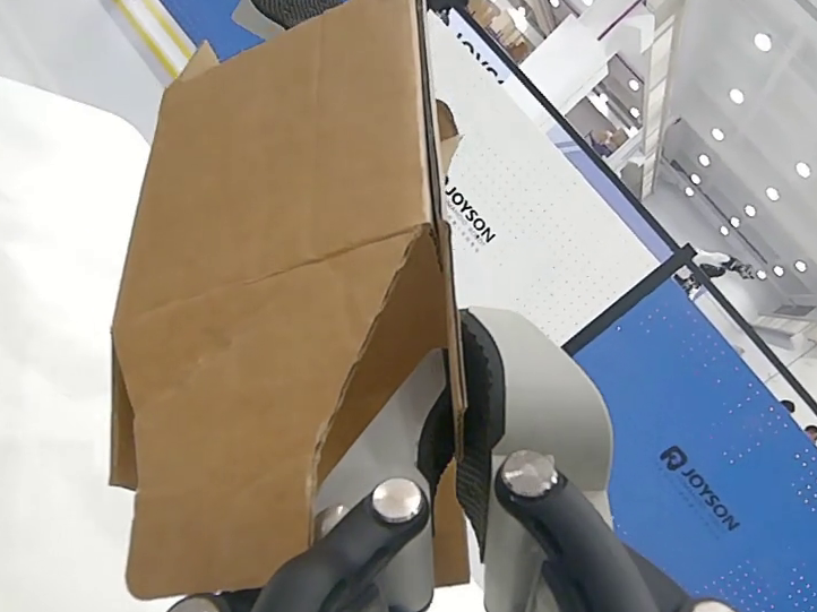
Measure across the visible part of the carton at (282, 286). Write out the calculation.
Physical span ≈ 6.9 cm
Edges: (120, 285), (449, 288)
Span in the image = √((449 - 120)² + (288 - 285)²) = 329 px
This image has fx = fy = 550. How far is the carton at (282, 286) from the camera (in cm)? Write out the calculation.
Depth = focal length · physical span / span in the image = 550 · 6.9 / 329 = 11.5 cm
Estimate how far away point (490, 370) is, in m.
0.100
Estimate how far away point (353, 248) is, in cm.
10.2
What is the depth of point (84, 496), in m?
0.336
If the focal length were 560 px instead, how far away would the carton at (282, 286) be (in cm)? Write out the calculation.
Depth = focal length · physical span / span in the image = 560 · 6.9 / 329 = 11.7 cm
